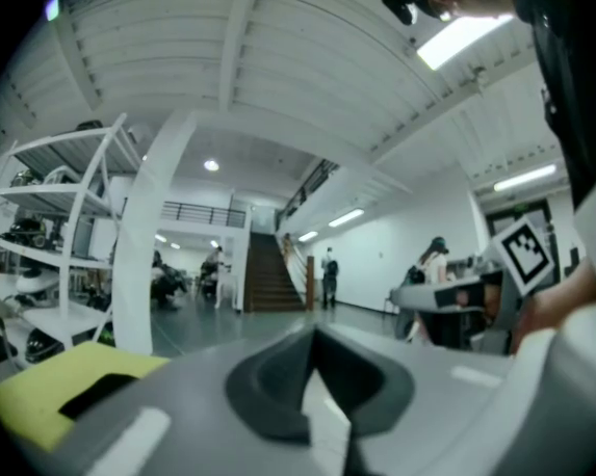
Give the depth of the surface at (302, 124) relative to the camera. I need it in metres. Tell me briefly. 1.8m, roughly.
Give the depth of the surface at (359, 310) relative to the camera. I need it in metres. Tell me briefly. About 3.3m from the camera.
Could you tell me how far apart the surface at (438, 148) and the surface at (302, 124) really are? I need it in metres. Tell me briefly. Best guess: 2.0m.
From this vantage point, how far off is the surface at (321, 185)? I need it in metres. Tell me briefly. Maybe 3.5m.
Which one is more in the foreground, the surface at (400, 179) or the surface at (397, 137)? Answer in a sentence. The surface at (397, 137) is in front.
